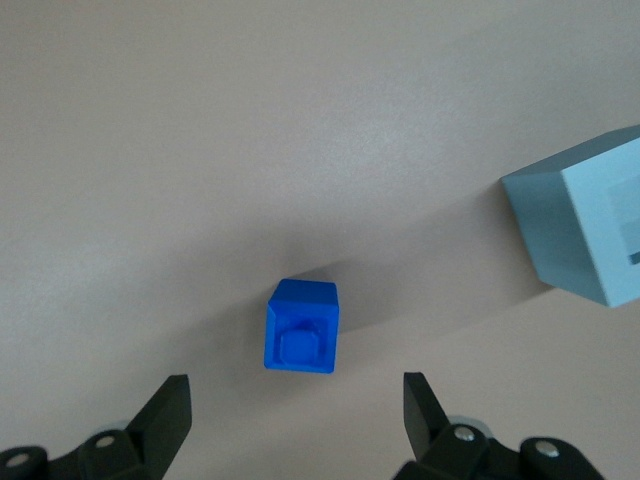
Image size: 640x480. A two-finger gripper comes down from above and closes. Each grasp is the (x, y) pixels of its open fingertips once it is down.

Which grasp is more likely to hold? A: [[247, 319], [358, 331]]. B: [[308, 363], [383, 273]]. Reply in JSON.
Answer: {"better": "A", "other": "slips"}

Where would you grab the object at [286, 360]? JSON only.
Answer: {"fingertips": [[255, 323], [351, 327]]}

